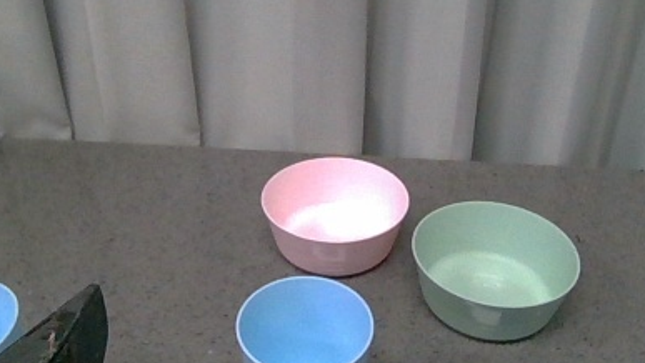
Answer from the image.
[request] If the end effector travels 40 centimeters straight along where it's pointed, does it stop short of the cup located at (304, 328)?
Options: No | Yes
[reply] No
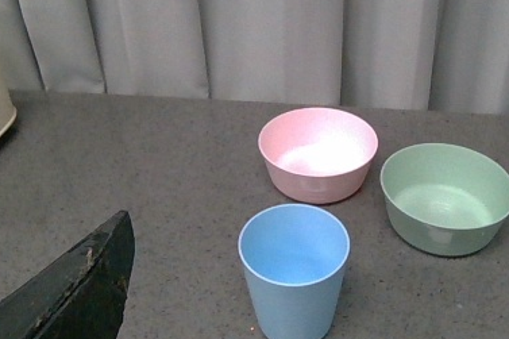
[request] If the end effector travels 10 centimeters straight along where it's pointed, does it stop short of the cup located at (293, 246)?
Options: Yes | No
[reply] Yes
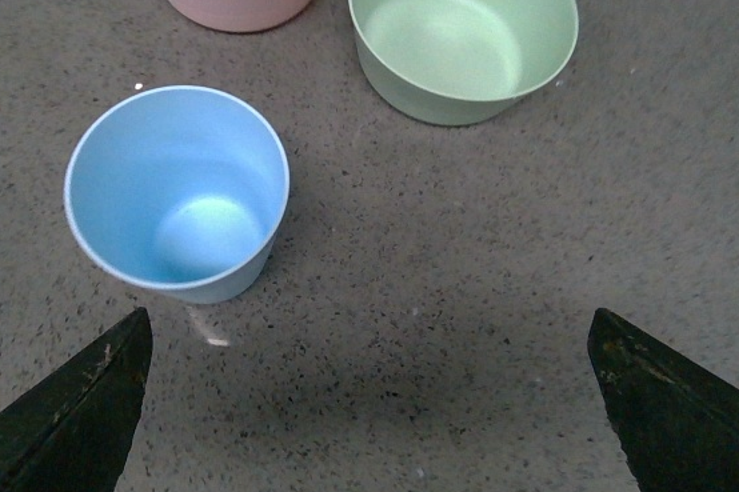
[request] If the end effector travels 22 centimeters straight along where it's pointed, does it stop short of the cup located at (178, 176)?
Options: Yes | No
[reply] No
